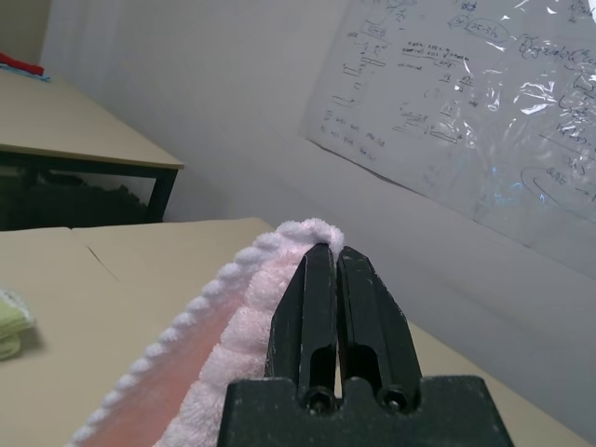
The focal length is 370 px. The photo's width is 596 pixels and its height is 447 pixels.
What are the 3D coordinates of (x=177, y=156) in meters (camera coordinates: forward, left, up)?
(1.802, 0.568, 0.326)

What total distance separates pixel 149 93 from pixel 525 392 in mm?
2004

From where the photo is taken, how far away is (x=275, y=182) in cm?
149.5

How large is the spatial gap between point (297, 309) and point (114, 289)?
1.960 ft

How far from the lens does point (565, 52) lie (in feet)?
3.12

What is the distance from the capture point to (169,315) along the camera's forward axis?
0.60 meters

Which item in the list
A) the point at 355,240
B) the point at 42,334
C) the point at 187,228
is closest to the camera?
the point at 42,334

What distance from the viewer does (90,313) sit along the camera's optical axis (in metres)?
0.54

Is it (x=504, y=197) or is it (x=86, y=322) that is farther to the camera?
(x=504, y=197)

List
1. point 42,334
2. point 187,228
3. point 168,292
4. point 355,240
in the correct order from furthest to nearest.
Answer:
1. point 355,240
2. point 187,228
3. point 168,292
4. point 42,334

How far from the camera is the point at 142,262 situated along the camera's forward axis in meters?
0.71

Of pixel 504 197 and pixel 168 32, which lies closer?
pixel 504 197

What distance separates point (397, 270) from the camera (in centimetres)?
124.7

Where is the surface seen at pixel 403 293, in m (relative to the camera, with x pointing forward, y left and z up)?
(1.240, -0.377, -0.240)

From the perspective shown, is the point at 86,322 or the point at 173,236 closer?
the point at 86,322

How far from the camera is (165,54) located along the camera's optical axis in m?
1.77

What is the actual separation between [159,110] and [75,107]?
1.253 feet

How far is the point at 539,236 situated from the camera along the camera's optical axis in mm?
1010

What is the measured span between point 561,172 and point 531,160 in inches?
3.06

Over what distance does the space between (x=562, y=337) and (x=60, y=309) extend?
1197 millimetres

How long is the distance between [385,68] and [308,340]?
1284 mm

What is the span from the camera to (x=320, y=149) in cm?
136.6

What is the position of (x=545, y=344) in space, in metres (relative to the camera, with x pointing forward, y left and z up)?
(1.024, -0.716, -0.343)
